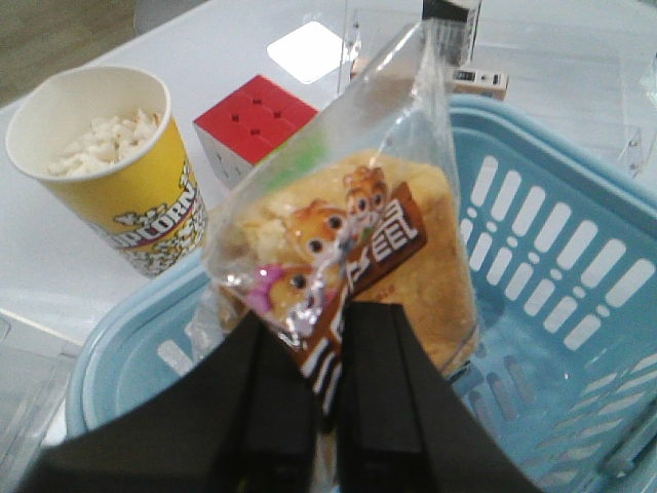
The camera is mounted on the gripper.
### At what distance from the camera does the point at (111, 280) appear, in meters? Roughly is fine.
0.50 m

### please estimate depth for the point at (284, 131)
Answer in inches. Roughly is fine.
18 in

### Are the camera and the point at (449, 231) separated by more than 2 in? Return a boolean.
true

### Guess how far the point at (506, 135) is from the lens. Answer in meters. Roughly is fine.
0.33 m

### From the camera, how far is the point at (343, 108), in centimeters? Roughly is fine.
13 cm

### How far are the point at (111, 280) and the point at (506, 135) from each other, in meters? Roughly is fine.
0.39 m

